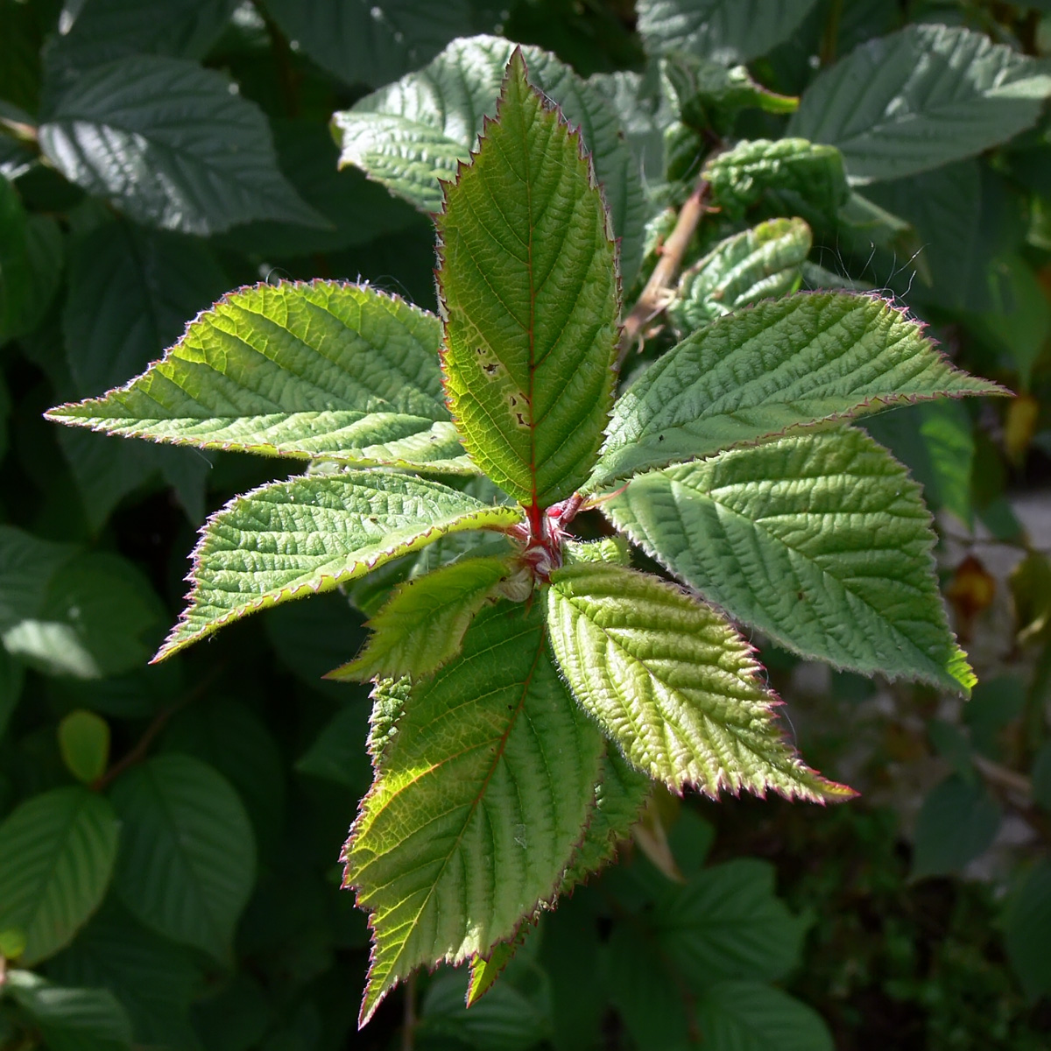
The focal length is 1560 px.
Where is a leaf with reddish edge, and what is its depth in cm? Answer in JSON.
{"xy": [529, 303], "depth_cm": 23.2}
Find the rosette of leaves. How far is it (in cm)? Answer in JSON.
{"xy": [548, 610], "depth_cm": 24.1}
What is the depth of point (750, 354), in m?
0.254
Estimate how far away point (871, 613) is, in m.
0.256
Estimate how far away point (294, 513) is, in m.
0.234
